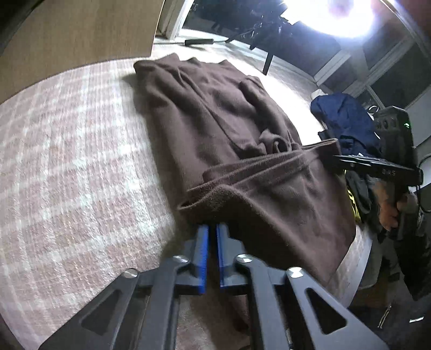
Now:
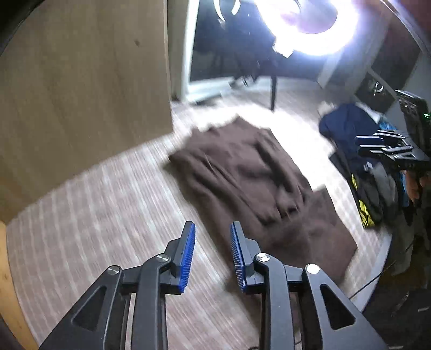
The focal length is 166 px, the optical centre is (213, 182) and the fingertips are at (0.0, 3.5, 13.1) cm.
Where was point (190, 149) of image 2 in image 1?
[162, 63]
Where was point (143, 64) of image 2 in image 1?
out of view
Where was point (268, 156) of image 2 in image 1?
[253, 96]
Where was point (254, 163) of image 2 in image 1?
[235, 95]
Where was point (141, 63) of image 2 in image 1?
out of view
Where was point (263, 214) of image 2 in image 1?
[241, 142]
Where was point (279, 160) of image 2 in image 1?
[267, 102]
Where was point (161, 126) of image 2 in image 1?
[138, 49]
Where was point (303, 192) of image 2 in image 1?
[292, 141]
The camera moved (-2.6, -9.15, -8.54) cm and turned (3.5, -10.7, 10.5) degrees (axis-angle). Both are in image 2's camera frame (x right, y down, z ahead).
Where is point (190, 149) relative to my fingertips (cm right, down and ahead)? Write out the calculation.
Same point in image 1: (162, 63)
Lens distortion: too large to triangulate
Estimated depth ≈ 30.5 cm
Right of the camera ≈ -4.4 cm
Down from the camera ≈ -6.1 cm
From the fingertips = (right, down, depth) − fingertips = (-4.4, -6.1, 30.5) − (0.0, 3.5, 13.1) = (-4.4, -9.6, 17.4) cm
Would closing now pinch that exact spot? no
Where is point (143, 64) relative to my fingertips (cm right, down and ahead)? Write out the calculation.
Same point in image 1: out of view, so can't triangulate
Estimated depth ≈ 20.3 cm
Right of the camera ≈ -11.4 cm
Down from the camera ≈ -19.3 cm
From the fingertips = (right, down, depth) − fingertips = (-11.4, -19.3, 20.3) − (0.0, 3.5, 13.1) = (-11.4, -22.8, 7.2) cm
Would closing now pinch that exact spot? no
